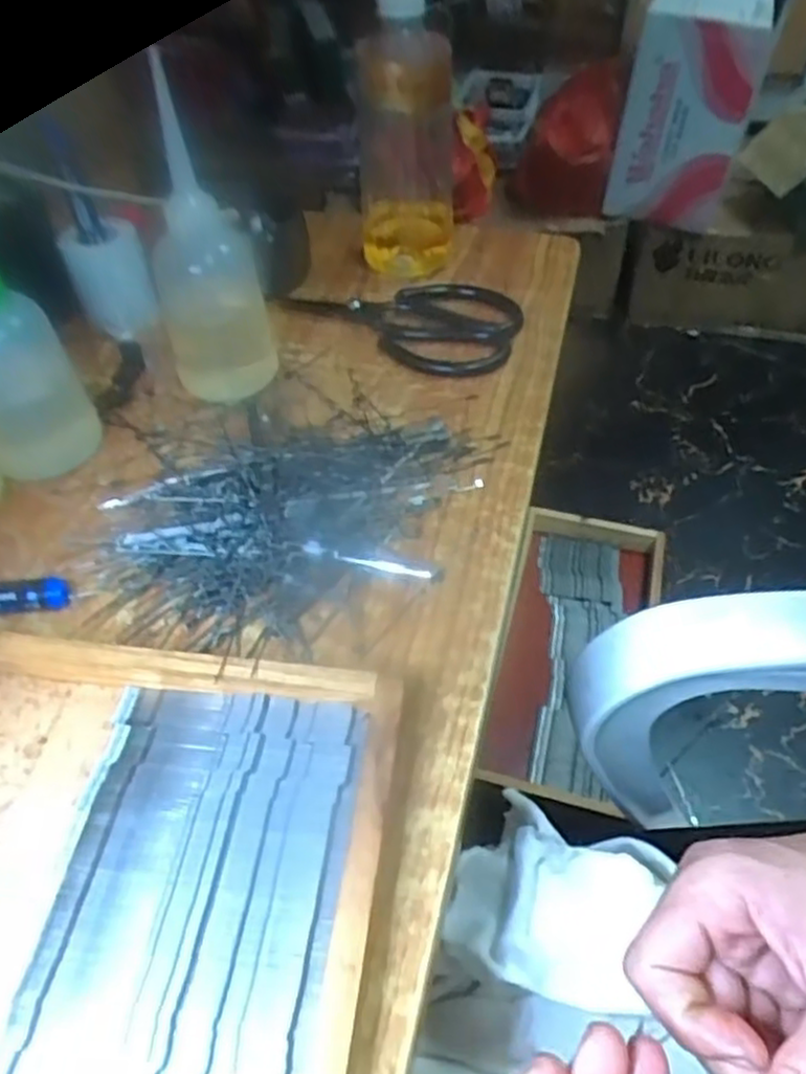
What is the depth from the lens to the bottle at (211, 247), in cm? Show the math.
Opposite edges: (152, 45), (239, 402)
Actual size across the line of sight ≈ 21.3 cm
Size in the image = sqrt((239 - 152)^2 + (402 - 45)^2) = 367 px
Focal length ≈ 750 px
Depth = focal length * actual size / size in the image = 750 * 21.3 / 367 = 43.5 cm
